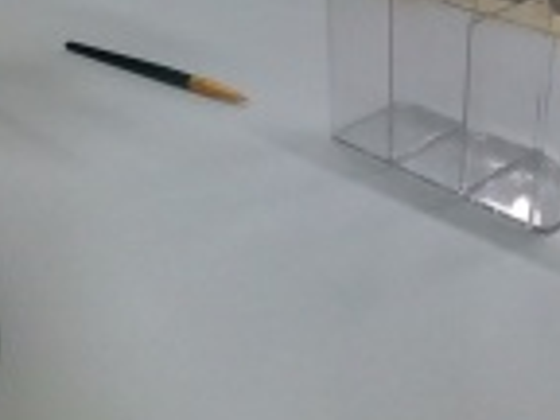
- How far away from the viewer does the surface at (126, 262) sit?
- Approx. 34cm.
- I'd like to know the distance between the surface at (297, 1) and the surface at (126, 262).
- Approx. 32cm.
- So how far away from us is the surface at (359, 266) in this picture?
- Approx. 33cm.
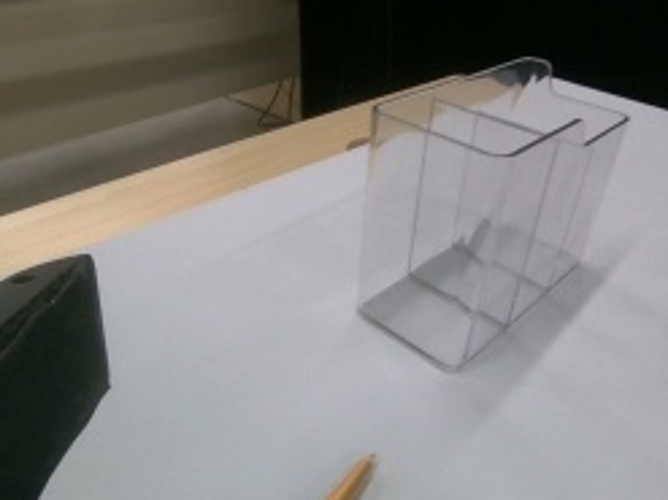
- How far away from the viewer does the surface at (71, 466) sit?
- Approx. 20cm.
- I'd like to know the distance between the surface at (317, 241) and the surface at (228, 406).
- Approx. 12cm.
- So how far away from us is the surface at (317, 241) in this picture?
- Approx. 33cm.
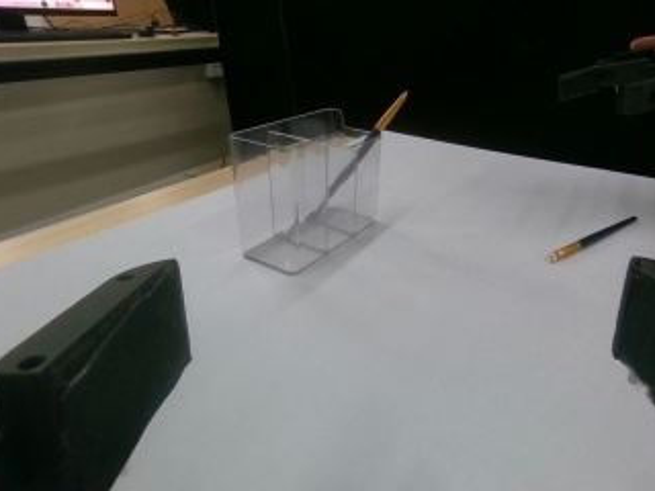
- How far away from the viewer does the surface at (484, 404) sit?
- Approx. 23cm.
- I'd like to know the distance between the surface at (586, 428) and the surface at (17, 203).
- Approx. 161cm.
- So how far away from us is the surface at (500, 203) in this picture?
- Approx. 47cm.
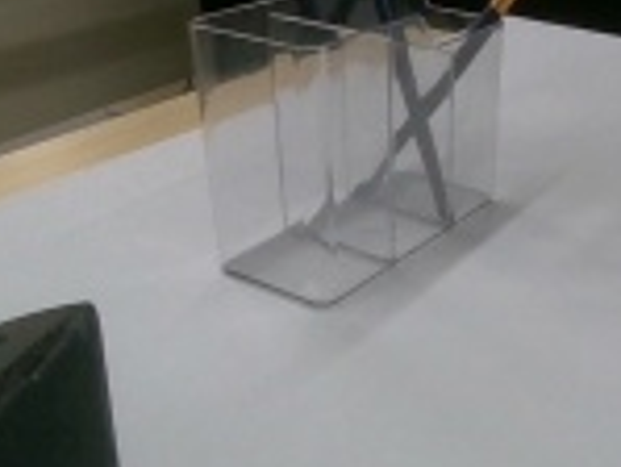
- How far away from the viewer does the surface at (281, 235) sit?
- Approx. 35cm.
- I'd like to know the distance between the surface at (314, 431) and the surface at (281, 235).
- Approx. 9cm.
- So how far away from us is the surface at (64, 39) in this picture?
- Approx. 182cm.
